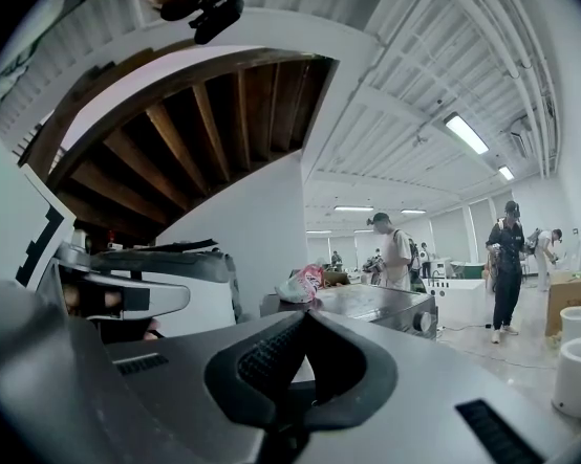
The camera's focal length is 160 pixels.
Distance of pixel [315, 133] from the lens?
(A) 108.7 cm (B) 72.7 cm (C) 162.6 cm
C
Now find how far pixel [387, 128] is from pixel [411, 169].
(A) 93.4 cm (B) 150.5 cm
B
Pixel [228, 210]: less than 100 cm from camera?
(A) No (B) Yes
A
